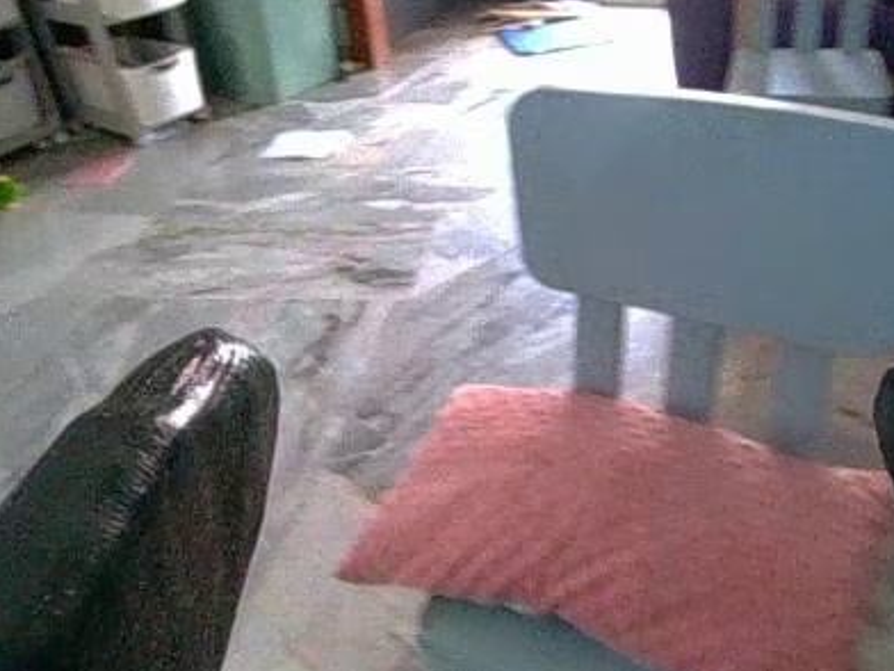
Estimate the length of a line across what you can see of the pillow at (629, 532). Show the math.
True size ~ 38.2 cm
Edge pixels: (421, 449), (862, 626)
Apparent size = sqrt((862 - 421)**2 + (626 - 449)**2) = 475 px
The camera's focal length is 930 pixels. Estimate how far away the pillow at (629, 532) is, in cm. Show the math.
Distance from the camera = focal length * true size / apparent size = 930 * 38.2 / 475 = 74.8 cm
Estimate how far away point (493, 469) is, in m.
0.77
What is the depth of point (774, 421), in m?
0.78
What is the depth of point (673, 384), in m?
0.82
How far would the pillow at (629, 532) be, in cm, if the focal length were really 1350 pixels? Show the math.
Distance from the camera = focal length * true size / apparent size = 1350 * 38.2 / 475 = 108.6 cm
